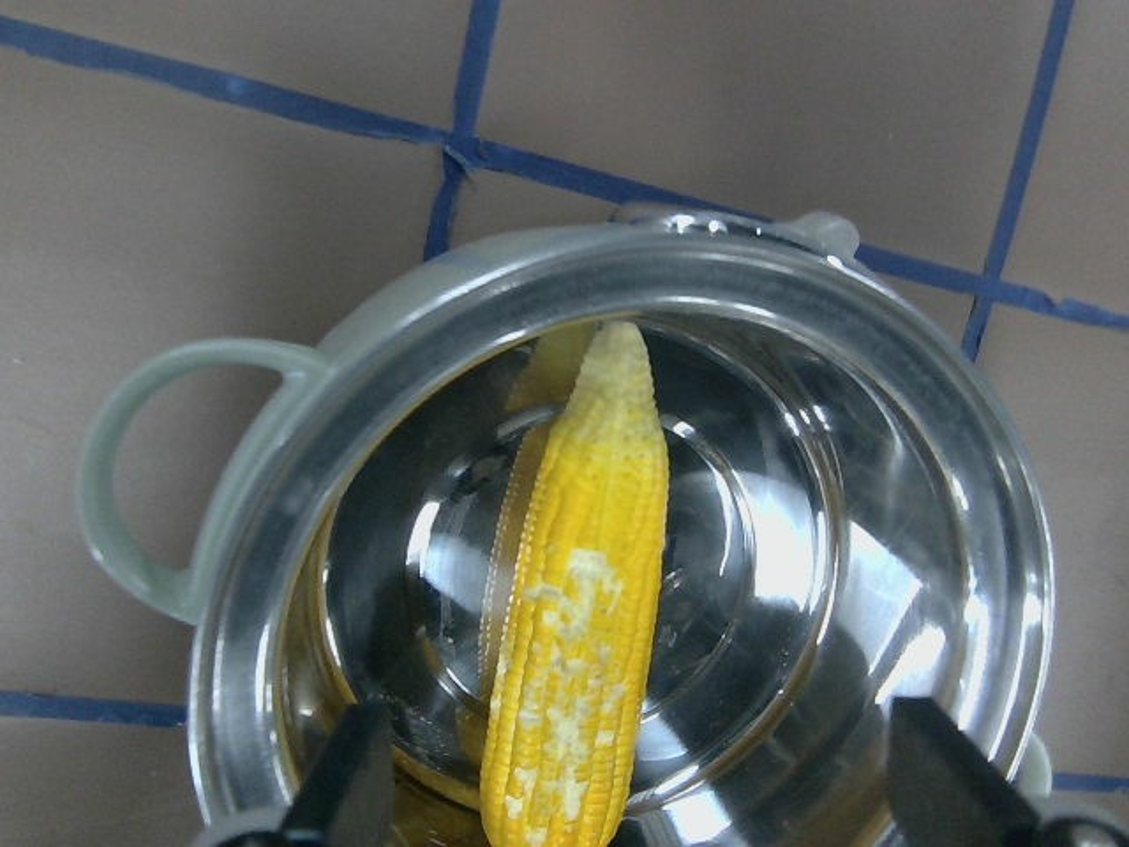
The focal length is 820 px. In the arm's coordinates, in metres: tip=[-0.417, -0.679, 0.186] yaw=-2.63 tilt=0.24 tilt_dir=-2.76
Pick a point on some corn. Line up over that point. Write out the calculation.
Corn: at (574, 657)
Where the gripper would land: (537, 570)
Error right in the image ≈ 0.010 m
Error up in the image ≈ -0.027 m
Image right, in the arm's axes = (cos(yaw), sin(yaw)) = (cos(-2.63), sin(-2.63)) = (-0.872, -0.490)
Image up, in the arm's axes = (-sin(yaw), cos(yaw)) = (0.490, -0.872)
Move = error right * image right + error up * image up = 0.010 * (-0.872, -0.490) + (-0.027) * (0.490, -0.872) = (-0.022, 0.019) m
Goal = tip + move = (-0.417, -0.679) + (-0.022, 0.019) = (-0.439, -0.660) m
Length of the move = sqrt((-0.022)^2 + 0.019^2) = 0.029 m
Lined up before moving (within 0.02 m)? 0.029 >= 0.02, so no
